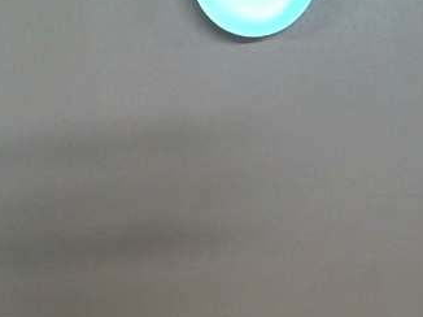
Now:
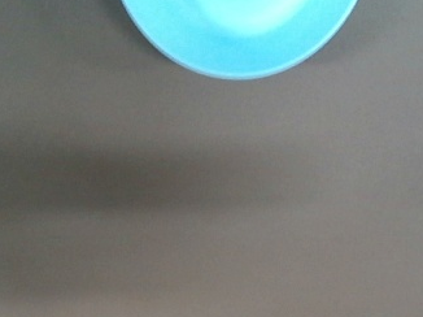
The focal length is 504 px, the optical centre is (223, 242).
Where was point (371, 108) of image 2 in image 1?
[340, 57]
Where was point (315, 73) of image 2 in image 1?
[305, 38]
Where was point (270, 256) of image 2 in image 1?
[288, 161]
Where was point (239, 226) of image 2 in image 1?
[267, 140]
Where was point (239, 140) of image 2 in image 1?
[264, 82]
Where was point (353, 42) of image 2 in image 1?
[325, 18]
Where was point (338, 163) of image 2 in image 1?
[324, 93]
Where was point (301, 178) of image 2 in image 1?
[303, 104]
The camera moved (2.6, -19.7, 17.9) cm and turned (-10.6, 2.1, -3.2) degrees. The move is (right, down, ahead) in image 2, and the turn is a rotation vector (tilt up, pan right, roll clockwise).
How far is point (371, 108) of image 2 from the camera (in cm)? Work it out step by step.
In image 1: (340, 57)
Lens distortion: small
With the camera's turn undone = (340, 57) rotated by (10.6, -2.1, 3.2) degrees = (344, -48)
Disparity in y = -48 - 108 = -156 px
Pixels from centre = -48 - 242 = -290 px
Depth = (focal length * move down - pixels from centre * move ahead) / disparity = (504 * (-19.7) - (-290) * 17.9) / (-156) = (-9928.8 - (-5191)) / (-156) = -4737.8 / (-156) = 30.4 cm
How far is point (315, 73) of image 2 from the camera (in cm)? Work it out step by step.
In image 1: (305, 38)
Lens distortion: small
With the camera's turn undone = (305, 38) rotated by (10.6, -2.1, 3.2) degrees = (308, -74)
Disparity in y = -74 - 73 = -147 px
Pixels from centre = -74 - 242 = -316 px
Depth = (focal length * move down - pixels from centre * move ahead) / disparity = (504 * (-19.7) - (-316) * 17.9) / (-147) = (-9928.8 - (-5656.4)) / (-147) = -4272.4 / (-147) = 29.1 cm
